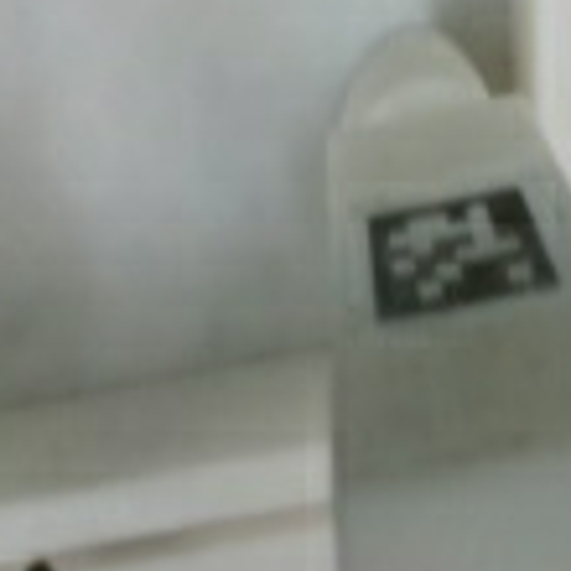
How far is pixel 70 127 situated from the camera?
0.538ft

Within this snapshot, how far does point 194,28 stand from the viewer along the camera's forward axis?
159mm

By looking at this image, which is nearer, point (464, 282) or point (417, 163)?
point (464, 282)

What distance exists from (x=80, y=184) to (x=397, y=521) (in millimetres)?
111

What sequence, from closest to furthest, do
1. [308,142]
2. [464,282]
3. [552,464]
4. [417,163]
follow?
[552,464] → [464,282] → [417,163] → [308,142]

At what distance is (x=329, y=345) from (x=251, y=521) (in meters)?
0.028

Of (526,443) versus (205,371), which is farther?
(205,371)

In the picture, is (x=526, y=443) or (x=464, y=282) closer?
(x=526, y=443)

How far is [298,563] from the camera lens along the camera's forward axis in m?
0.148

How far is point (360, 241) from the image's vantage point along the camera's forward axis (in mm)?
100

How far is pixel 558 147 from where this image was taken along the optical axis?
0.130m

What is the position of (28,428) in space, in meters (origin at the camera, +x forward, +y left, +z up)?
(0.169, 0.051, -0.016)

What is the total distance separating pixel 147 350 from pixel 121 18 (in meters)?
0.038

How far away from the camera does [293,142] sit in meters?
0.160

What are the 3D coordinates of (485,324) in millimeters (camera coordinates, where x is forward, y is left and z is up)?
(82, -20, -2)

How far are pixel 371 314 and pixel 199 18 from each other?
0.264ft

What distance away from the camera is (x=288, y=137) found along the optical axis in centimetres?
16.0

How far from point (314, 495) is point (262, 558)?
12mm

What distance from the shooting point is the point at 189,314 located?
168 millimetres

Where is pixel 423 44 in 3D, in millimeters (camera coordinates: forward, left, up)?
(147, -25, 25)

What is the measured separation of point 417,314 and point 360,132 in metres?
0.043

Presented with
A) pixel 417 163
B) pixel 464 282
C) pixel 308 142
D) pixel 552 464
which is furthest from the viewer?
pixel 308 142

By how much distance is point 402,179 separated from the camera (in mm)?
111
